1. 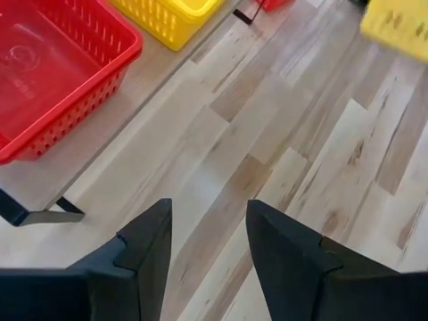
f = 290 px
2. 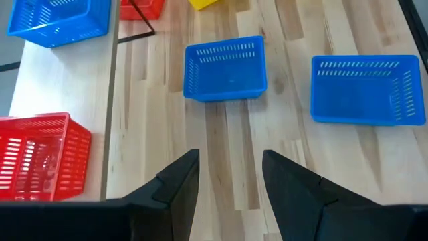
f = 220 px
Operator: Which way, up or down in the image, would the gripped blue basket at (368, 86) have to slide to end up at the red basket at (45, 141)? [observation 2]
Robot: down
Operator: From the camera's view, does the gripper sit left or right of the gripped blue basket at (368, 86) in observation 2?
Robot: left
